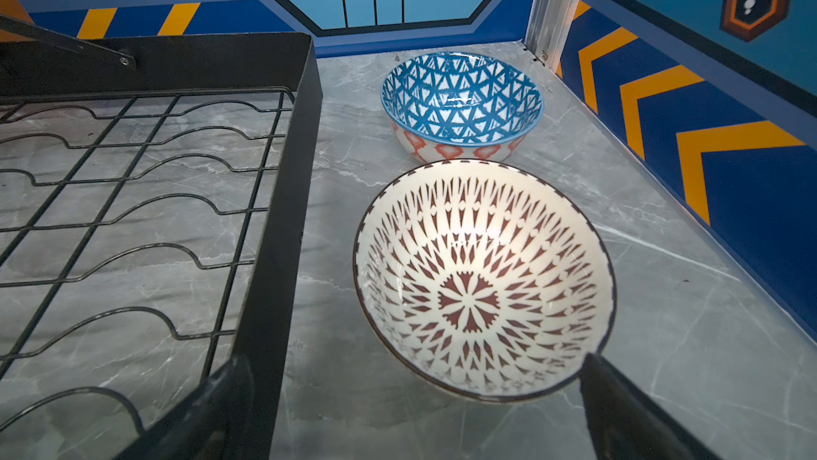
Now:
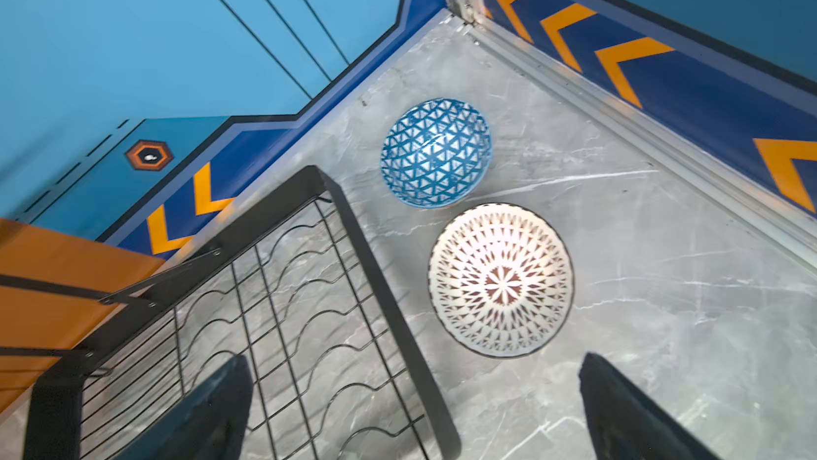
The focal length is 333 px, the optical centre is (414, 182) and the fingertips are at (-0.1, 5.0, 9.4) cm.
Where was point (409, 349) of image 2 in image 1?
[270, 312]
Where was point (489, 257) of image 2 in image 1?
[467, 254]
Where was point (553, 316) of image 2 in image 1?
[541, 374]
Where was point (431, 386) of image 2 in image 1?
[269, 390]
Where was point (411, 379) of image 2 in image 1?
[231, 351]
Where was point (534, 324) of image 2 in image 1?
[499, 375]
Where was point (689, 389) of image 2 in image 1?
out of view
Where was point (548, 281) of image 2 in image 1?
[546, 325]
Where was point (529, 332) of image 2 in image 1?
[487, 381]
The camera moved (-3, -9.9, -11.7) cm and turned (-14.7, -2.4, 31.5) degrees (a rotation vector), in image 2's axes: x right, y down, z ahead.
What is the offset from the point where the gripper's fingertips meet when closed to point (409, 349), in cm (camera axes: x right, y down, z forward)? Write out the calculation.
Same point in image 1: (270, 312)
Lens distortion: small, but non-square pixels can throw off triangulation
Estimated depth ≈ 31.2 cm
Right of the camera ≈ -0.4 cm
Down from the camera ≈ 14.7 cm
Offset = (right, down, depth) − fingertips = (-0.4, 14.7, 31.2) − (-0.1, 5.0, 9.4) = (-0.3, 9.7, 21.8) cm
Between the fingers? no
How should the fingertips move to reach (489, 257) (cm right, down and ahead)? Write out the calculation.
Same point in image 1: (467, 254)
Lens distortion: small
Without the rotation = (467, 254) rotated by (14.7, 2.4, -31.5) degrees = (487, 130)
Disparity in y = 130 − 257 = -127 px
Pixels from centre = 130 − 182 = -52 px
Depth = (focal length × move down − pixels from centre × move ahead) / disparity = (333 × (-9.9) − (-52) × (-11.7)) / (-127) = (-3296.7 − 608.4) / (-127) = -3905.1 / (-127) = 30.7 cm
Right of the camera ≈ 7.0 cm
Down from the camera ≈ 6.5 cm
Offset = (right, down, depth) − fingertips = (7.0, 6.5, 30.7) − (-0.1, 5.0, 9.4) = (7.1, 1.5, 21.3) cm
Between the fingers? no
